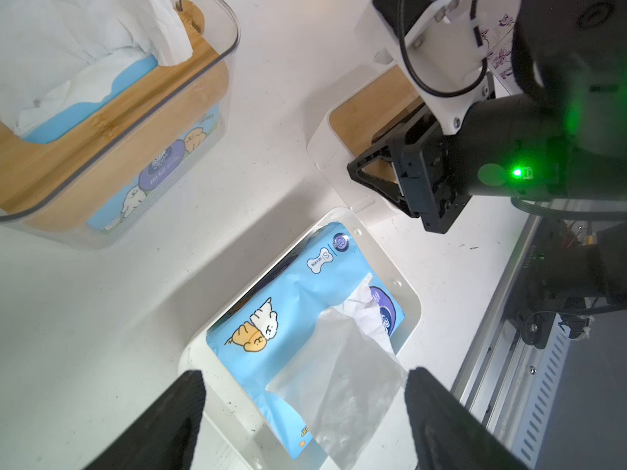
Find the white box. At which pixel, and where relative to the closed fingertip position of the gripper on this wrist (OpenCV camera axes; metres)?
(416,300), offset (0.098, 0.007, 0.151)

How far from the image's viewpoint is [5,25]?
5.23 inches

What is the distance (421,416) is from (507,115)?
15.1 centimetres

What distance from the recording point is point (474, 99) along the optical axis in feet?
0.551

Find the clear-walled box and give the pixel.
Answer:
[57, 228]

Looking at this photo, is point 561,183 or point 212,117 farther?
point 212,117

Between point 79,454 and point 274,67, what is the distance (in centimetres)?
37.7

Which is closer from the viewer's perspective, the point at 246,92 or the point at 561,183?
the point at 561,183

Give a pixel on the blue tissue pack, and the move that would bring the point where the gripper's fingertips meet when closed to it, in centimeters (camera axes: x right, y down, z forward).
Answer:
[286,300], offset (-1.8, -0.5, 9.6)

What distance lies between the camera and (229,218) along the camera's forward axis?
0.257 m

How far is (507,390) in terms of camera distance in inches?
13.24

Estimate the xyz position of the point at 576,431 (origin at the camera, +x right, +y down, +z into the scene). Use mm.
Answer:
(350, 245, 363)

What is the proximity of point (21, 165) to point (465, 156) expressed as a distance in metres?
0.266

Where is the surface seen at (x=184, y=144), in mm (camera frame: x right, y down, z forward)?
(-110, -72, 221)

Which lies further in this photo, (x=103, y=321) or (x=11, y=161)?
(x=103, y=321)

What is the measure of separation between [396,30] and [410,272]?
0.238 m

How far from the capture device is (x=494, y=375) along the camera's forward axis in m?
0.334

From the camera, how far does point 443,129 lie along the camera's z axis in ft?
0.559

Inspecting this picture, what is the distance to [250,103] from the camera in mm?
289

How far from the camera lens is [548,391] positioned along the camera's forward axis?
1.180 ft
